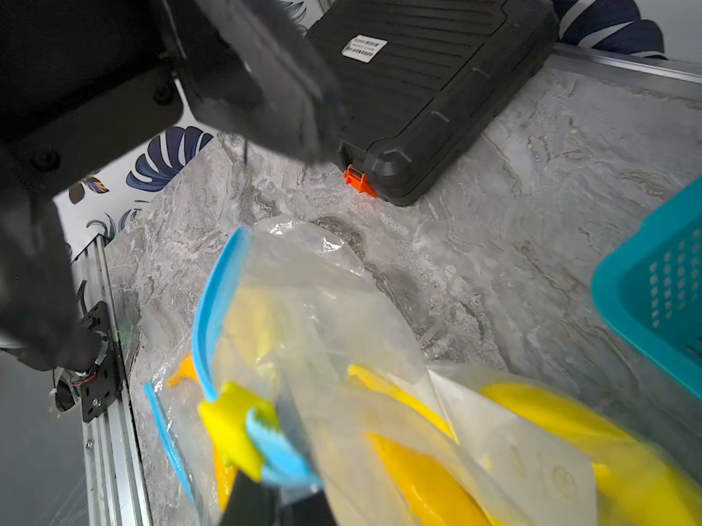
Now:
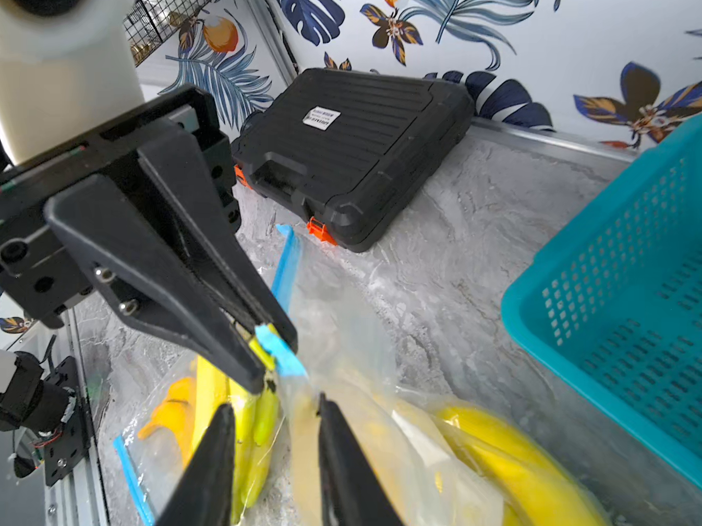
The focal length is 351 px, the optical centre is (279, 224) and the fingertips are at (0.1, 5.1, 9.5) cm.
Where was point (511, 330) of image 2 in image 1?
[601, 308]
